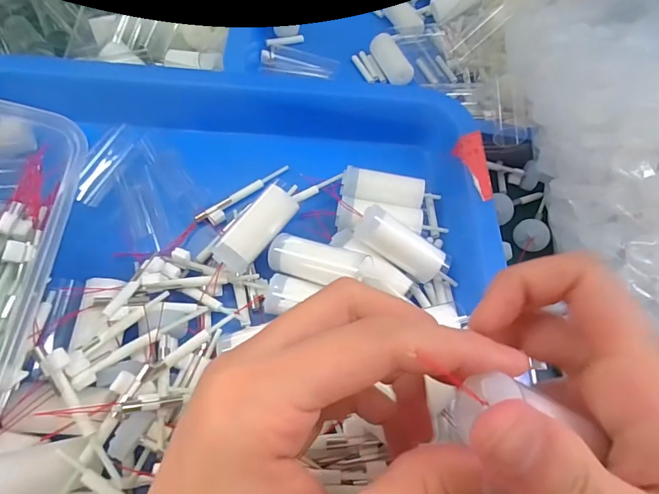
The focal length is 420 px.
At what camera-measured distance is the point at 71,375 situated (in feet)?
0.600

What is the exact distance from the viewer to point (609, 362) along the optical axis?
11.0 cm

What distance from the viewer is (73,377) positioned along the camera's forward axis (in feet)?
0.601

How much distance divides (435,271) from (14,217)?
191 mm

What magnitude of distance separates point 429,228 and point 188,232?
13.9 centimetres

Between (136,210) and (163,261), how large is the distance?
0.037m

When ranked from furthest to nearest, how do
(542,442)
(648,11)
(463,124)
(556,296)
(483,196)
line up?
(648,11)
(463,124)
(483,196)
(556,296)
(542,442)

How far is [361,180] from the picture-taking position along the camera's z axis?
0.247 meters

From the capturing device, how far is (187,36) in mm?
331

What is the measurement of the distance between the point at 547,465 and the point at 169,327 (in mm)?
169

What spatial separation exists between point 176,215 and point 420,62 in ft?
0.760

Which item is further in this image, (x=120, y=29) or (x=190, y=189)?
(x=120, y=29)

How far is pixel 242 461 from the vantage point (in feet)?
0.314

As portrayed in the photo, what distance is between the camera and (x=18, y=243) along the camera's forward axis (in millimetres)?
183

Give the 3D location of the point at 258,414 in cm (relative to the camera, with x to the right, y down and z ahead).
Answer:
(-1.6, 3.9, 9.8)

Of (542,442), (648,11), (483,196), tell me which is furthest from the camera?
(648,11)

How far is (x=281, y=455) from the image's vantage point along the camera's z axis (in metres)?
0.101

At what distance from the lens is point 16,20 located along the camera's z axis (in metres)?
0.373

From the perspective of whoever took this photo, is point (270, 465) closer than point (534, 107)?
Yes

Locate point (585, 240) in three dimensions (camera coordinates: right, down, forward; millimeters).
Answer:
(144, -4, 229)

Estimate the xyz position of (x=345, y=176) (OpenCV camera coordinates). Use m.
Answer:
(0.010, -0.041, 0.245)

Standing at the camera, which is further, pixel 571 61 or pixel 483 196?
pixel 571 61

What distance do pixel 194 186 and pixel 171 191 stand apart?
13mm
